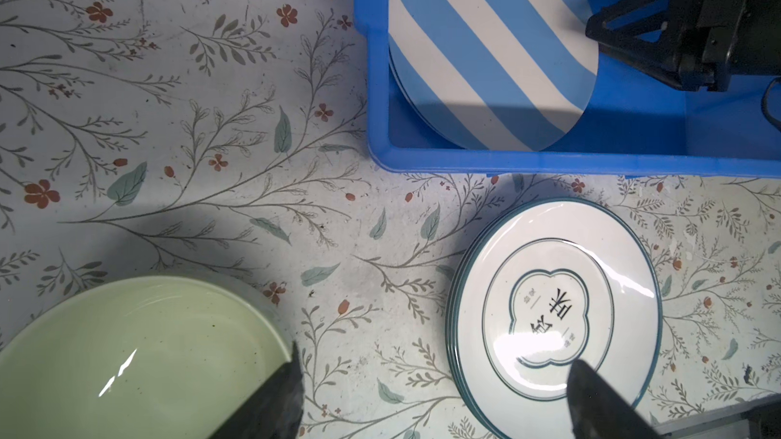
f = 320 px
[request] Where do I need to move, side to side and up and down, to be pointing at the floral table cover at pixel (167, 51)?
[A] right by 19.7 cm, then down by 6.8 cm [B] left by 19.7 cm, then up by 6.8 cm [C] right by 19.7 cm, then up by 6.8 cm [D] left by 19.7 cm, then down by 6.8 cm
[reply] B
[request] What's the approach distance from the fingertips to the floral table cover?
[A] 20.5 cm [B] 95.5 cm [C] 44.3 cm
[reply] A
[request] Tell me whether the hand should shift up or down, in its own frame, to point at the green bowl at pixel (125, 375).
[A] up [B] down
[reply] B
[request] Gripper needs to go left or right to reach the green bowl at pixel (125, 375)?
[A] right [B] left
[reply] B
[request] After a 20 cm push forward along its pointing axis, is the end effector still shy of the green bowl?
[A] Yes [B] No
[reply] B
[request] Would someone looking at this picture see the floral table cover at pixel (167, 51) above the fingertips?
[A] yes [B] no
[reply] A
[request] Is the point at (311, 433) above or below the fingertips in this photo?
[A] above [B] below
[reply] B
